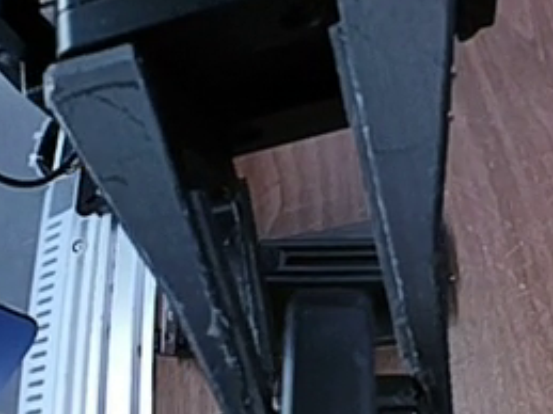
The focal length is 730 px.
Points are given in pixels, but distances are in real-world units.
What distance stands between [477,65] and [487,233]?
4.36 inches

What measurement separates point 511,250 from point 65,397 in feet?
1.017

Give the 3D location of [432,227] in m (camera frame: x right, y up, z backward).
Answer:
(0.025, -0.003, -0.116)

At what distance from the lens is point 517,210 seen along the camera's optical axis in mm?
358

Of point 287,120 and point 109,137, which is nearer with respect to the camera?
point 109,137

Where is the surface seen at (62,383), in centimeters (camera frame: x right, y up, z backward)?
(-14.8, -12.4, -48.3)

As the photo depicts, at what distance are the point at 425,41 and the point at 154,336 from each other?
1.237ft

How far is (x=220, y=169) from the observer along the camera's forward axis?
149 millimetres

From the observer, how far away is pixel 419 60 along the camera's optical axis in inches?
4.45

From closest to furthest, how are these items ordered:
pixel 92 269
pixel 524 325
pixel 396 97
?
pixel 396 97
pixel 524 325
pixel 92 269

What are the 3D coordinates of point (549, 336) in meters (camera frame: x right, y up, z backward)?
(0.126, -0.063, -0.320)

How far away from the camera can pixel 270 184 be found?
0.463m

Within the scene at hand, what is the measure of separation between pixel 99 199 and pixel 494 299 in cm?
31.4

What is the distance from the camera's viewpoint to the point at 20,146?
65.7 centimetres

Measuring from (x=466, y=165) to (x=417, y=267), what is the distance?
28.5 centimetres

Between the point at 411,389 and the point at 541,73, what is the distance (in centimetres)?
31.4

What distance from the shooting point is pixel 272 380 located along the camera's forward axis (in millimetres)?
121

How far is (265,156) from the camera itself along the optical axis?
475 millimetres

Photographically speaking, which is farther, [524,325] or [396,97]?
[524,325]

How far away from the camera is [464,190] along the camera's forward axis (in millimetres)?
381

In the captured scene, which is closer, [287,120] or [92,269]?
[287,120]

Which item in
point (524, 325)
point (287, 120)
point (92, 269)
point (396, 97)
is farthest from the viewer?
point (92, 269)

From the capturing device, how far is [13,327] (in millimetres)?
281
